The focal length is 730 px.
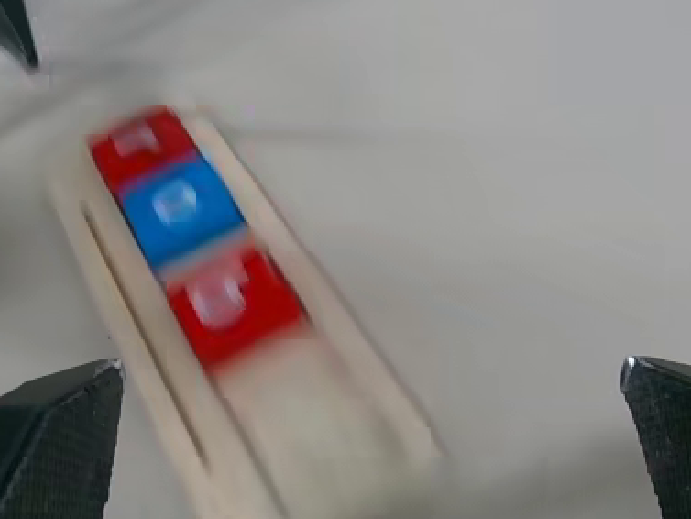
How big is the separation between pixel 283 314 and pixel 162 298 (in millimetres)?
38

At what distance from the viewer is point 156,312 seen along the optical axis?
0.699ft

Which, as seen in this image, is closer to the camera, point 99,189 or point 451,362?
point 451,362

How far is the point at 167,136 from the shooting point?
249mm

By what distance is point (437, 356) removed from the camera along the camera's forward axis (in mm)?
198

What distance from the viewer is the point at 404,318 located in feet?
0.68

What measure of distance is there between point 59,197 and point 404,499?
0.517 ft

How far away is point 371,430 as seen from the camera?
185 mm

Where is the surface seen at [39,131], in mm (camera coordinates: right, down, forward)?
(-116, -49, 271)

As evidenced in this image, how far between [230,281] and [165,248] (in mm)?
25

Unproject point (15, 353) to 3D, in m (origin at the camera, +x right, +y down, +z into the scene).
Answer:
(-0.101, 0.029, 0.215)

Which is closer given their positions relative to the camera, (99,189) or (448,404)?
(448,404)

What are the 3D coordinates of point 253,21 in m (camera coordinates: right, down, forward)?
(-0.037, -0.095, 0.294)

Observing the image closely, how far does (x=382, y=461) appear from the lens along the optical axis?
0.18 meters

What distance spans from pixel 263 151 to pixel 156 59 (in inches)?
2.85

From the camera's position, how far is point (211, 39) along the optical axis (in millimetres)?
291

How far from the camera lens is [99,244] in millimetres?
233

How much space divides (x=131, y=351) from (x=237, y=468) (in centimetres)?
5.1

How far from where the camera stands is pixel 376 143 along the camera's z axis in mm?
246

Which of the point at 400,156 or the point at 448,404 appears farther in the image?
the point at 400,156

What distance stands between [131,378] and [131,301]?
25 mm
